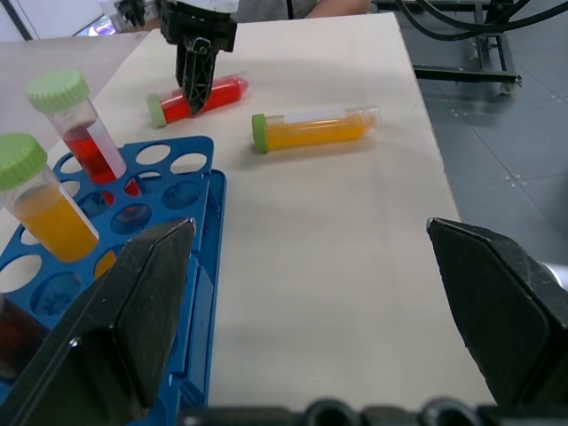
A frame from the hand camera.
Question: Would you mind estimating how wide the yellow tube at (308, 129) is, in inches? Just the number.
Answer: 1.1

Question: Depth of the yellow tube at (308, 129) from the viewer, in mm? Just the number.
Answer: 316

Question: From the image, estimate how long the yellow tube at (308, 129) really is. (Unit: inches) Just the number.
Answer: 4.6

